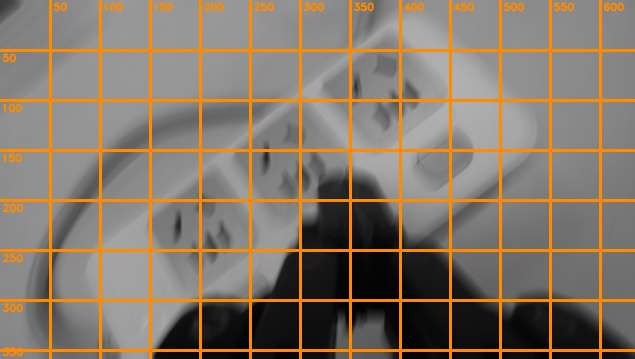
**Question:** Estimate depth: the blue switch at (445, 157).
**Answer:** 4 inches

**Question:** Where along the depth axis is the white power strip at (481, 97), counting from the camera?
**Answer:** 4 inches

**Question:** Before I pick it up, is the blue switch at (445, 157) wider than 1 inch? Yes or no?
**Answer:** No

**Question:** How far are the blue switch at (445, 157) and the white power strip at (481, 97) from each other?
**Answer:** 1 inch

